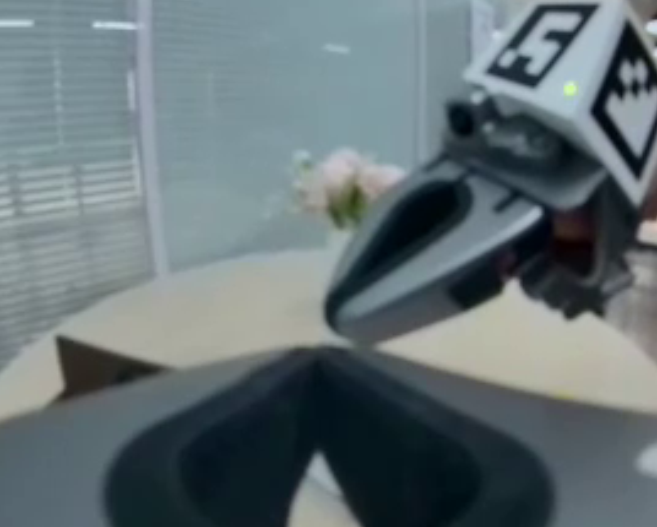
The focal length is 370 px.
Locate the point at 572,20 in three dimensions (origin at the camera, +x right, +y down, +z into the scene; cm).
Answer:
(10.8, -9.8, 12.0)

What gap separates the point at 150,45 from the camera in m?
0.619

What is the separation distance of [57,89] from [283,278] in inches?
23.84

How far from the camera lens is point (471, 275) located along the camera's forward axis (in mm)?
147

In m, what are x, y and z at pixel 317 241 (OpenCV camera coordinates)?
(-0.034, -0.067, 1.152)

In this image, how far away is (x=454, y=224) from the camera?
0.158 m

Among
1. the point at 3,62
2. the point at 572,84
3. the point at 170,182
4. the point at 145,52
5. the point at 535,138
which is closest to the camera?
the point at 572,84

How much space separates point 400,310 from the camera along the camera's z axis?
157mm

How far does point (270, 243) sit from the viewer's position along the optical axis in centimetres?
102.3

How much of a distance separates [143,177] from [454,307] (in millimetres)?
742

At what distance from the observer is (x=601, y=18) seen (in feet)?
0.346

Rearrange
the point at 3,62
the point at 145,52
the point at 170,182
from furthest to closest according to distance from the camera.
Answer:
the point at 170,182, the point at 145,52, the point at 3,62

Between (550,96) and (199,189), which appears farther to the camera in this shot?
(199,189)

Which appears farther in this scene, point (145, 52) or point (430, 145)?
point (430, 145)

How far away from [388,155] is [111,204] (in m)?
0.944

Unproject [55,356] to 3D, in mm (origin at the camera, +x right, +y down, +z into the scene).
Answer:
(-437, 174, 533)

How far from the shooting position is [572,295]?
0.179m

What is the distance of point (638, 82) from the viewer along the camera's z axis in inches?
4.38

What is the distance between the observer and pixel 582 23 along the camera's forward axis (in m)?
0.114

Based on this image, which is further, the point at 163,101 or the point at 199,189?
the point at 199,189

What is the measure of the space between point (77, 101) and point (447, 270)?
74.8 cm

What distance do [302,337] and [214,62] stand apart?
0.622m

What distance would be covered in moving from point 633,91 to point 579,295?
0.106m
